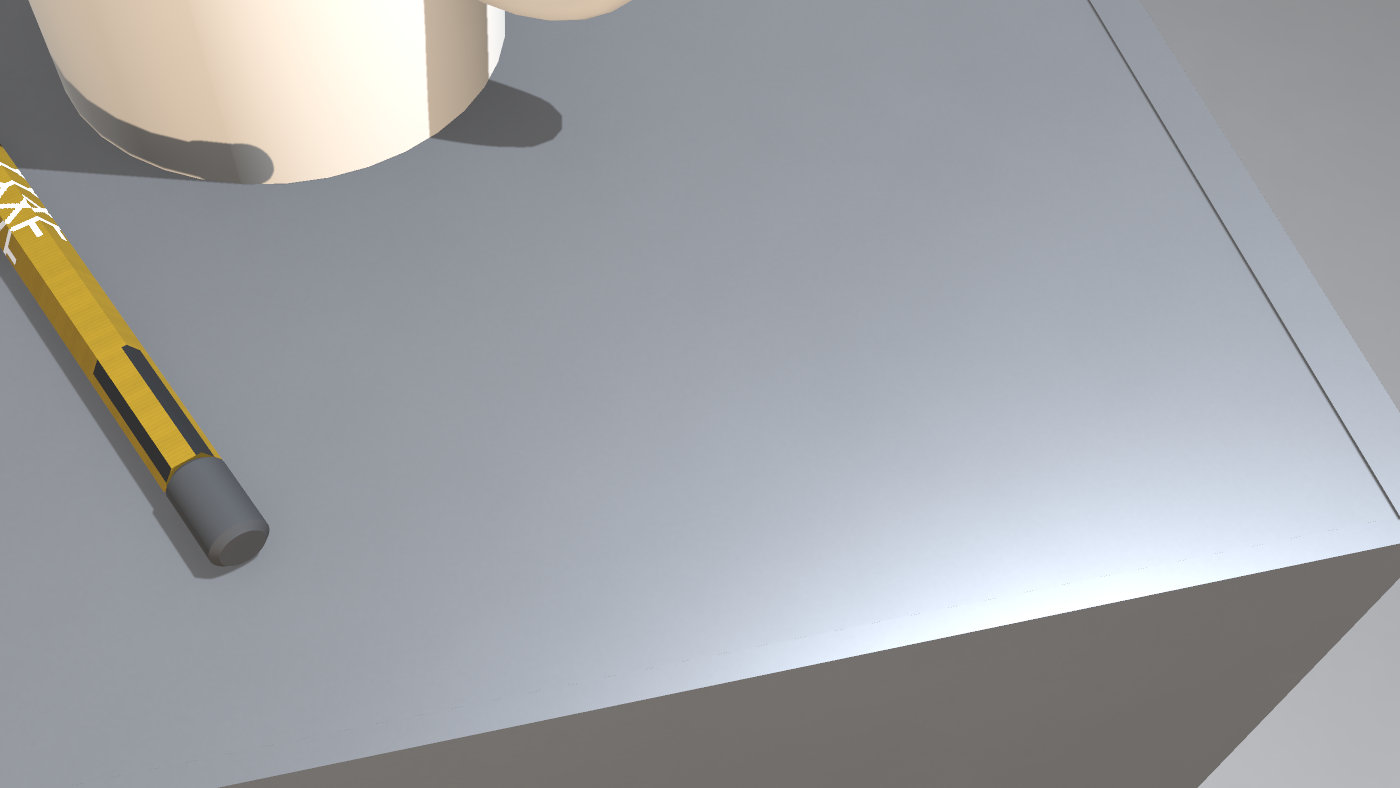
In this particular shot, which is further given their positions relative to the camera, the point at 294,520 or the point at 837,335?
the point at 837,335

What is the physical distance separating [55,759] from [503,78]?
0.13 meters

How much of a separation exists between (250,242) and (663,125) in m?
0.07

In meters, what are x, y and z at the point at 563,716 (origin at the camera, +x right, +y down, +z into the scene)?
(-0.017, 0.040, 0.178)

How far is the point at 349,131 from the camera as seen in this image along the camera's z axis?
223 mm

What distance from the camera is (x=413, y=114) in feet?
0.75

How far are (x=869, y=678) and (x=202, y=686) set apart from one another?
3.39 inches

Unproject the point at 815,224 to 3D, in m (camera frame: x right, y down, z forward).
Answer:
(0.018, -0.027, 0.228)

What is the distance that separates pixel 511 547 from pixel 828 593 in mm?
43

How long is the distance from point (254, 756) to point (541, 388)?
0.210ft

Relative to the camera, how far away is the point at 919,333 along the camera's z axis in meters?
0.22

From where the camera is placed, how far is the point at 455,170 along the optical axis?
9.09 inches

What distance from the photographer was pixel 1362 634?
1398 millimetres

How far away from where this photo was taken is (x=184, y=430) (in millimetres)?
190

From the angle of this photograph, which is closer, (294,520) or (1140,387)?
(294,520)

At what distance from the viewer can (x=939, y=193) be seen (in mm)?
234

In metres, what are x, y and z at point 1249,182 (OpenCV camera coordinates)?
(0.092, -0.035, 0.239)

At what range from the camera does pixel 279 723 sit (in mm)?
175

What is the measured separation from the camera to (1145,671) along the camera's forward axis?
0.22m

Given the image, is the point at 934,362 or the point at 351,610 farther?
the point at 934,362

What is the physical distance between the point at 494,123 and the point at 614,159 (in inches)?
0.84
